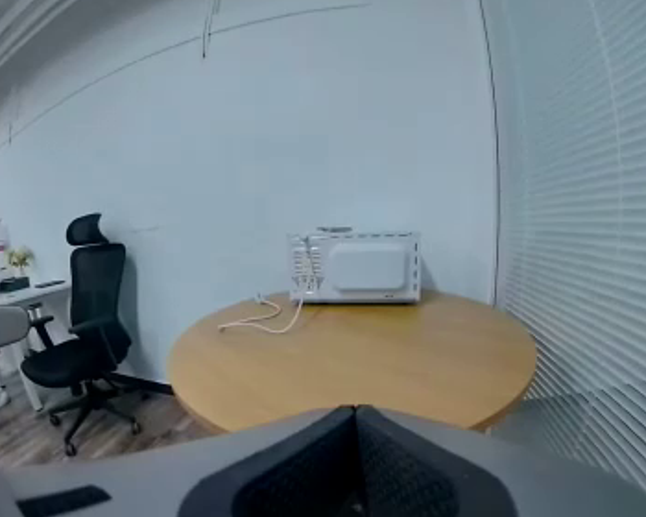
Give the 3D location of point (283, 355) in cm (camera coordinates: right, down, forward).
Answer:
(-8.6, 20.2, 56.6)

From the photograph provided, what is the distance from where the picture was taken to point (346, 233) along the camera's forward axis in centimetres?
85.1

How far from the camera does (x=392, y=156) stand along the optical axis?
103.5 cm

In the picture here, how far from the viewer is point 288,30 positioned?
1111mm

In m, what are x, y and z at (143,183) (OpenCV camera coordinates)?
(-0.972, -0.406, 1.380)

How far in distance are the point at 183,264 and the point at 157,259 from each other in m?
0.177

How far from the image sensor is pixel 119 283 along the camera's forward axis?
1352mm

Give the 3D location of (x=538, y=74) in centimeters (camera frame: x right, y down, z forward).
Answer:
(50.1, -45.8, 49.1)

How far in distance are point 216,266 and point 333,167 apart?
0.714 m

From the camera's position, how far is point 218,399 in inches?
16.27

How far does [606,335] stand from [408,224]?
30.86 inches

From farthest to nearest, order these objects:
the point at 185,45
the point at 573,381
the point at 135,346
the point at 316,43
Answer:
the point at 135,346
the point at 185,45
the point at 316,43
the point at 573,381

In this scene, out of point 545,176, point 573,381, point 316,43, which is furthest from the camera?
point 316,43

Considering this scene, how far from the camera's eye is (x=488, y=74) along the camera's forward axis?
2.524 ft

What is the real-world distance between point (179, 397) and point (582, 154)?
0.859 m

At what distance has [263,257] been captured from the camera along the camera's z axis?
1.252 m

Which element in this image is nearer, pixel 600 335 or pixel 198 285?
pixel 600 335

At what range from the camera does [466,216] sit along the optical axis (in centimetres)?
96.5

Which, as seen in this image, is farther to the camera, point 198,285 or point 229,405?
point 198,285

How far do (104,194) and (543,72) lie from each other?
2.056m

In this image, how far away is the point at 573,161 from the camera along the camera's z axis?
1.374 ft

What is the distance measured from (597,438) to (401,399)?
1.303ft
